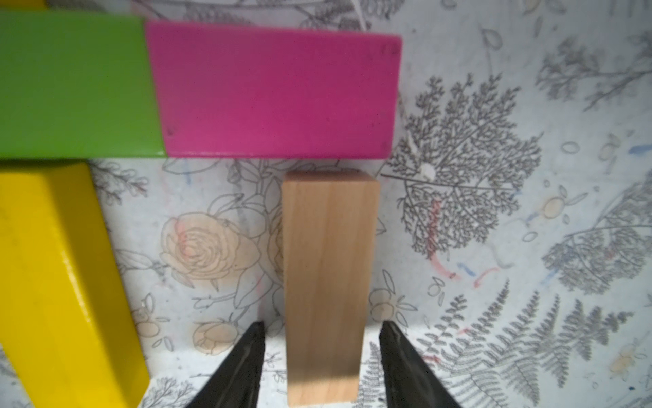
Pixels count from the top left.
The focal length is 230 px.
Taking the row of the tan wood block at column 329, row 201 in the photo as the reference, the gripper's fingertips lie below it.
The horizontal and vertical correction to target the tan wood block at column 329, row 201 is 0.001 meters to the right and 0.058 meters up.
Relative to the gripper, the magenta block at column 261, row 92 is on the left.
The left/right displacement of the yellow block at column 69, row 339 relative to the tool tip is 0.085 meters to the left.
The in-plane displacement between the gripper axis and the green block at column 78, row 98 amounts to 0.057 meters to the left and 0.085 meters up.
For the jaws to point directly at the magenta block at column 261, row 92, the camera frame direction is up.
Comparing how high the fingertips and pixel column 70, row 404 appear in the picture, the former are higher.
